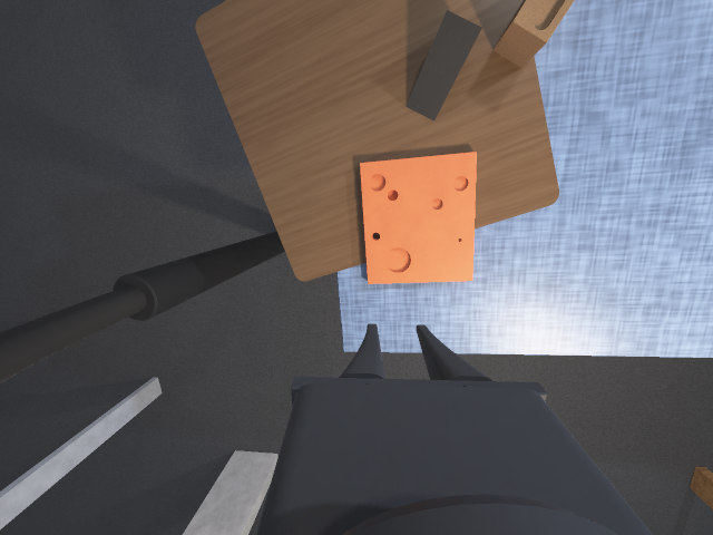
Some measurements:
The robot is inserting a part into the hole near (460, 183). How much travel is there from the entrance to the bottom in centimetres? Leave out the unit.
0.4

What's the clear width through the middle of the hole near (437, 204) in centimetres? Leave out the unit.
1.6

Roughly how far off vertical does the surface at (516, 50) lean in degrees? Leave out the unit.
0

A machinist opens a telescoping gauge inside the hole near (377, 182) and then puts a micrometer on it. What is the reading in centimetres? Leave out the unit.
2.4

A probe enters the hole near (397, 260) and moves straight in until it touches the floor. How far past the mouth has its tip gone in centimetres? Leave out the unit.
0.5

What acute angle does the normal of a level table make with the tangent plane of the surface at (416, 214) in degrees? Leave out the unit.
90

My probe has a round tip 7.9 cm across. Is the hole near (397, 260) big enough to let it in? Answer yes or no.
no

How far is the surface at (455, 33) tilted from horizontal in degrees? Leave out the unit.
27

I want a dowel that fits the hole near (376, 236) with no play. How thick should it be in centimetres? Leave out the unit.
1.2

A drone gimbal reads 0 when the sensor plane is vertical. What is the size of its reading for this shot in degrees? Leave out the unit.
74

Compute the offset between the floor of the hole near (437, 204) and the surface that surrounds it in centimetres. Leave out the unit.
0.4

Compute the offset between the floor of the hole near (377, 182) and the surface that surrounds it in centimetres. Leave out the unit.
0.5

